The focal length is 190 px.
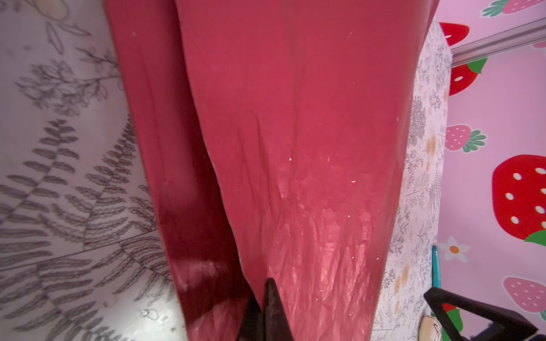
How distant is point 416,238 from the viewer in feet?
1.25

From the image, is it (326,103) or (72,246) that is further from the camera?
(326,103)

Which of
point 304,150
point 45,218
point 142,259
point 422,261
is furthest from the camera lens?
point 422,261

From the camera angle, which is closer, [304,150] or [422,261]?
[304,150]

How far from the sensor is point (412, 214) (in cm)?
35.3

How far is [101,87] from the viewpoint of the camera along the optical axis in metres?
0.08

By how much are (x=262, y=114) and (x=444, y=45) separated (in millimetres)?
579

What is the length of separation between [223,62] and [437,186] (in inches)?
23.08

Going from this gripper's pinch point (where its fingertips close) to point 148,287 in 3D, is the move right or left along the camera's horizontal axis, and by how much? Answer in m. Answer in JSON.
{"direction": "left", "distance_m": 0.057}

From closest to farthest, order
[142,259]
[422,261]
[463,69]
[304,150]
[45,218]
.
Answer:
1. [45,218]
2. [142,259]
3. [304,150]
4. [422,261]
5. [463,69]

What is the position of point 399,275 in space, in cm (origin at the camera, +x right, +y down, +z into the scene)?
(23.5, 15.7, 33.1)

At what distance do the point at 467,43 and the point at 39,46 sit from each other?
0.78m

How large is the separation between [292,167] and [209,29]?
71 millimetres

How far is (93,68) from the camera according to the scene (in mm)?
77

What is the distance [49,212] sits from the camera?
72 millimetres

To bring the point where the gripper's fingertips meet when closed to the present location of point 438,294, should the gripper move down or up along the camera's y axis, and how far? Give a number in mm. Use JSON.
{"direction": "down", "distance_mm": 50}

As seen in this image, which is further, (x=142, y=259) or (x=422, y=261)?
(x=422, y=261)

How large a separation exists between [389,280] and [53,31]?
16.20 inches

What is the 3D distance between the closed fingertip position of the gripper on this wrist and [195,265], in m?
0.04

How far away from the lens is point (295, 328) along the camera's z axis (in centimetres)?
13.7

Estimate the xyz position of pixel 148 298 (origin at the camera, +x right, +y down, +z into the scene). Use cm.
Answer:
(-5.8, 5.5, 9.4)

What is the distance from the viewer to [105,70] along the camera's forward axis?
0.260 feet

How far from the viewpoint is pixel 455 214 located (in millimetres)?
517

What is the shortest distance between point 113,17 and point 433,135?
55.0 cm

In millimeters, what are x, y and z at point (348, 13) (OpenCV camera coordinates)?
(51, -94, 116)

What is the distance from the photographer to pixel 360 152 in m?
0.14

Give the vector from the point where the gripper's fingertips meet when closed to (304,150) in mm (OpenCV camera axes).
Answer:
(24, -66, 18)
